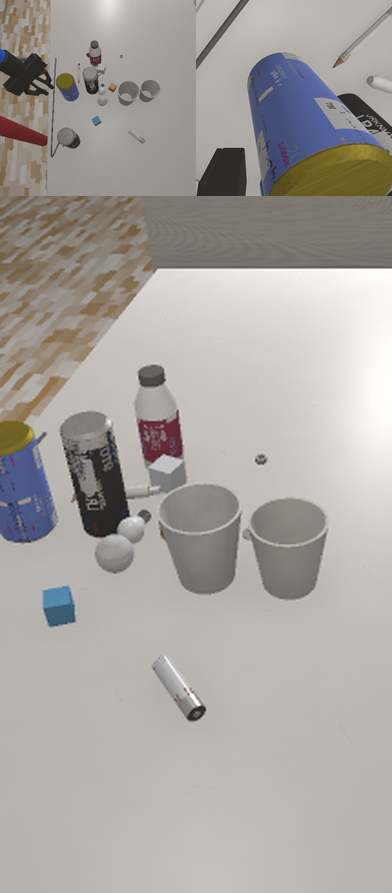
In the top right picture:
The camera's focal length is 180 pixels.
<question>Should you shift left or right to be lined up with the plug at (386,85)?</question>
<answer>Right, that's it.</answer>
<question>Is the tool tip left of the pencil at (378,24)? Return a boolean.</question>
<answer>True</answer>
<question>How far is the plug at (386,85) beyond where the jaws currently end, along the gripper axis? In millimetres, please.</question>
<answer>Around 133 mm forward.</answer>
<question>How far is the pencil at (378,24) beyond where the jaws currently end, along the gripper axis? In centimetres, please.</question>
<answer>11.9 cm or so.</answer>
